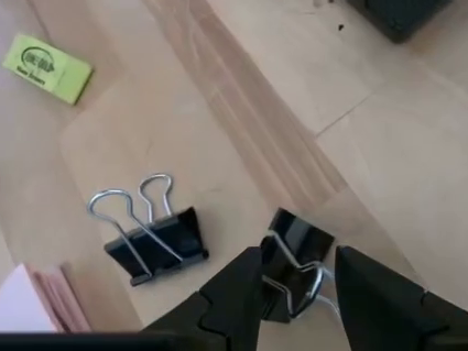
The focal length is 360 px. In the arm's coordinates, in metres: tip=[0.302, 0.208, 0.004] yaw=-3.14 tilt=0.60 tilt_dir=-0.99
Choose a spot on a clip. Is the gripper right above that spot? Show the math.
Clip: at (292, 267)
Going straight down, the gripper lands at: (304, 258)
Error right in the picture ≈ -0.004 m
Error up in the picture ≈ -0.003 m
Picture right, in the arm's axes = (cos(yaw), sin(yaw)) = (cos(-3.14), sin(-3.14)) = (-1.000, -0.002)
Picture up, in the arm's axes = (-sin(yaw), cos(yaw)) = (0.002, -1.000)
Move = error right × picture right + error up × picture up = -0.004 × (-1.000, -0.002) + (-0.003) × (0.002, -1.000) = (0.004, 0.003) m
Target = tip + move = (0.302, 0.208) + (0.004, 0.003) = (0.306, 0.211) m
Distance to move = √(0.004² + 0.003²) = 0.005 m
Lined up (within 0.02 m)? 0.005 < 0.02, so yes
